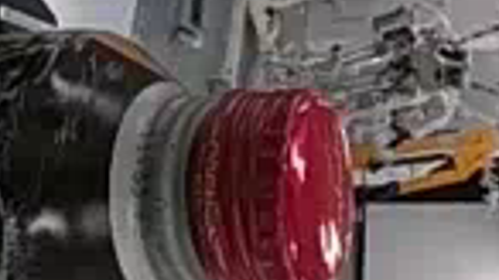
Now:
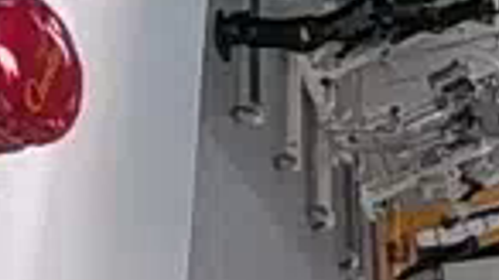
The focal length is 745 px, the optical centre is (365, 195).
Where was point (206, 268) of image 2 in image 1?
hidden
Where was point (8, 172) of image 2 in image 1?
out of view
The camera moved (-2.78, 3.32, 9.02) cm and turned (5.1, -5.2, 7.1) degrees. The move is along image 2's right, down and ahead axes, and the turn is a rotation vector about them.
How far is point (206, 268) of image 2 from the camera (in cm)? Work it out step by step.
In image 1: hidden, so can't triangulate
Depth: about 265.7 cm
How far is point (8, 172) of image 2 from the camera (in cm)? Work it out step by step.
In image 1: out of view, so can't triangulate
Depth: about 38.0 cm
